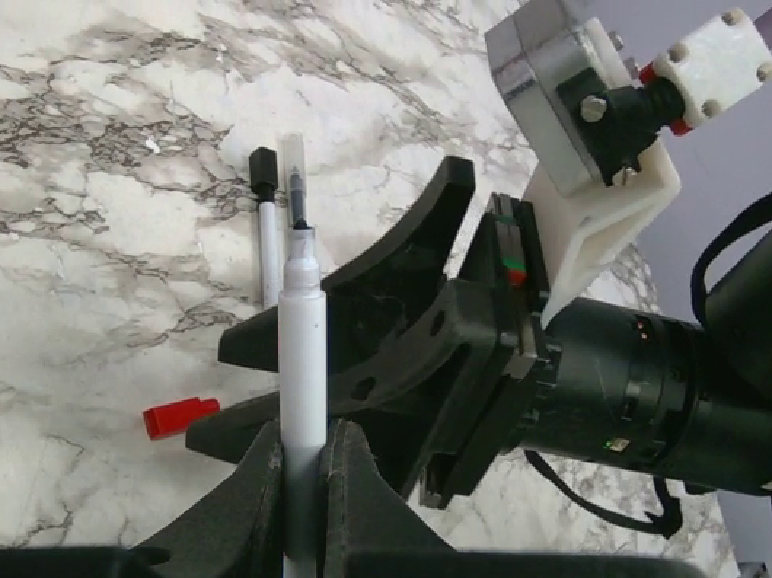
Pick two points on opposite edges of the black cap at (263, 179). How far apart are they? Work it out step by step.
Real size ≈ 3.0 cm
Edges: (263, 147), (263, 201)
Apparent size = 201 - 147 = 54 px
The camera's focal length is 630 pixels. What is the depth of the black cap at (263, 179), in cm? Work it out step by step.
Distance from the camera = focal length · real size / apparent size = 630 · 3.0 / 54 = 35.0 cm
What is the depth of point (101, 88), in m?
0.309
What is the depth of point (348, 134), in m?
0.431
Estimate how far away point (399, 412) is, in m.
0.194
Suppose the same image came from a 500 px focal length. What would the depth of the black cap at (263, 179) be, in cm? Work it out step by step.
Distance from the camera = focal length · real size / apparent size = 500 · 3.0 / 54 = 27.8 cm
